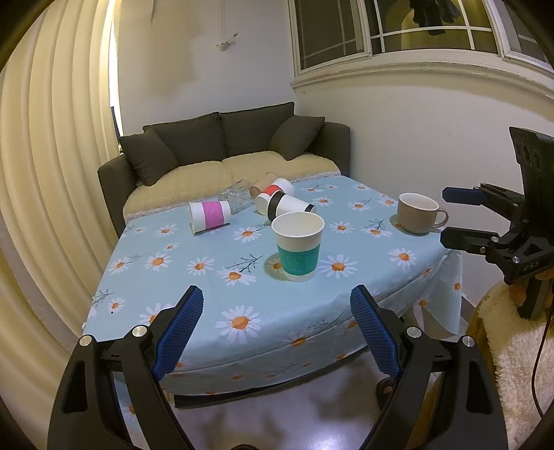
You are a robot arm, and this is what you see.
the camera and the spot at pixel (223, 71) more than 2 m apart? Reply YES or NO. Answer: NO
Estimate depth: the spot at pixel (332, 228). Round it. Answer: roughly 0.5 m
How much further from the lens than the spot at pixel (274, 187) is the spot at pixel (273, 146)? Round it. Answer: roughly 0.8 m
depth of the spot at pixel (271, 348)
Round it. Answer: roughly 0.3 m
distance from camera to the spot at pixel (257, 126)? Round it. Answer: roughly 1.3 m
